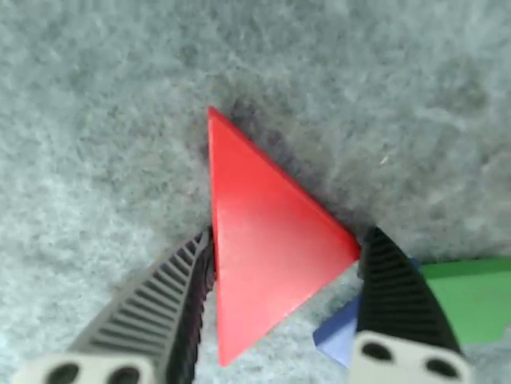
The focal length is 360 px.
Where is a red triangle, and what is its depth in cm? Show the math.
Location: (283, 248)
Edges: (215, 236), (345, 230)
Apparent span = sqrt((345 - 215)**2 + (236 - 230)**2) = 130 px
Physical span ~ 4.1 cm
Distance from the camera = focal length * physical span / apparent span = 360 * 4.1 / 130 = 11.4 cm
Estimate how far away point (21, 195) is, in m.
0.106
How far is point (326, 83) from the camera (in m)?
0.097
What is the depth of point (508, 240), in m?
0.127
